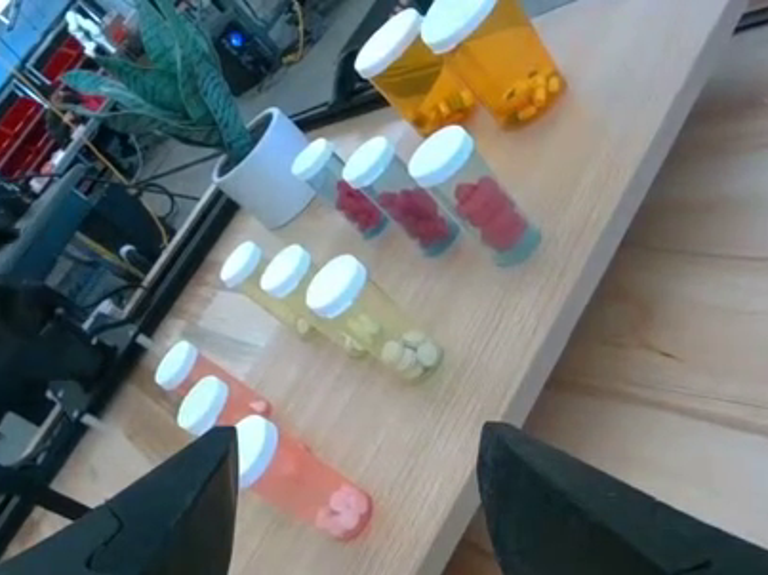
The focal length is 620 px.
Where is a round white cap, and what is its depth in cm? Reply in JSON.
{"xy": [444, 151], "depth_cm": 24.6}
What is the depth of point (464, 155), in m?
0.24
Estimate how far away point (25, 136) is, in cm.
413.7
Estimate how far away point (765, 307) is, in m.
0.23
